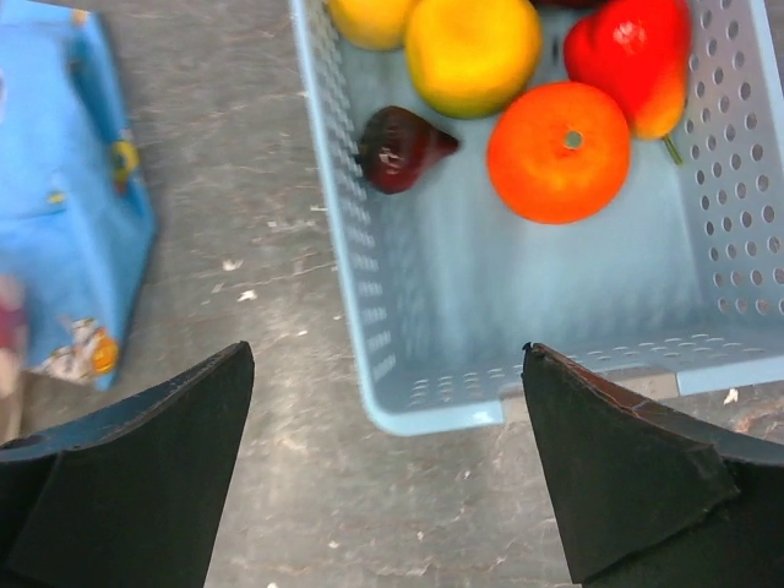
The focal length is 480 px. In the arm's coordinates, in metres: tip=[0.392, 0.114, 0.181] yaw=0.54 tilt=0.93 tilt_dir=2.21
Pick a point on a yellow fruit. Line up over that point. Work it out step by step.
Yellow fruit: at (472, 49)
Going straight down, the gripper lands at: (421, 329)
Error right in the image ≈ 0.031 m
Error up in the image ≈ 0.149 m
Image right, in the arm's axes = (cos(yaw), sin(yaw)) = (cos(0.54), sin(0.54)) = (0.858, 0.514)
Image up, in the arm's axes = (-sin(yaw), cos(yaw)) = (-0.514, 0.858)
Move = error right · image right + error up · image up = 0.031 · (0.858, 0.514) + 0.149 · (-0.514, 0.858) = (-0.050, 0.144) m
New position = tip + move = (0.392, 0.114) + (-0.050, 0.144) = (0.342, 0.258) m
Distance to move = √((-0.050)² + 0.144²) = 0.152 m
Lined up to begin with (within 0.02 m)? 0.152 ≥ 0.02, so no
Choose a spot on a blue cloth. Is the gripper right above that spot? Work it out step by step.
Blue cloth: at (77, 221)
Going straight down, the gripper lands at: (421, 329)
Error right in the image ≈ -0.206 m
Error up in the image ≈ 0.067 m
Image right, in the arm's axes = (cos(yaw), sin(yaw)) = (cos(0.54), sin(0.54)) = (0.858, 0.514)
Image up, in the arm's axes = (-sin(yaw), cos(yaw)) = (-0.514, 0.858)
Move = error right · image right + error up · image up = -0.206 · (0.858, 0.514) + 0.067 · (-0.514, 0.858) = (-0.211, -0.048) m
New position = tip + move = (0.392, 0.114) + (-0.211, -0.048) = (0.181, 0.066) m
Distance to move = √((-0.211)² + (-0.048)²) = 0.216 m
Lined up (within 0.02 m)? 0.216 ≥ 0.02, so no
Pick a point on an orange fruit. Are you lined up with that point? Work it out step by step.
Orange fruit: at (559, 147)
Going straight down, the gripper lands at: (421, 329)
Error right in the image ≈ 0.075 m
Error up in the image ≈ 0.095 m
Image right, in the arm's axes = (cos(yaw), sin(yaw)) = (cos(0.54), sin(0.54)) = (0.858, 0.514)
Image up, in the arm's axes = (-sin(yaw), cos(yaw)) = (-0.514, 0.858)
Move = error right · image right + error up · image up = 0.075 · (0.858, 0.514) + 0.095 · (-0.514, 0.858) = (0.016, 0.120) m
New position = tip + move = (0.392, 0.114) + (0.016, 0.120) = (0.408, 0.234) m
Distance to move = √(0.016² + 0.120²) = 0.121 m
Lined up (within 0.02 m)? 0.121 ≥ 0.02, so no
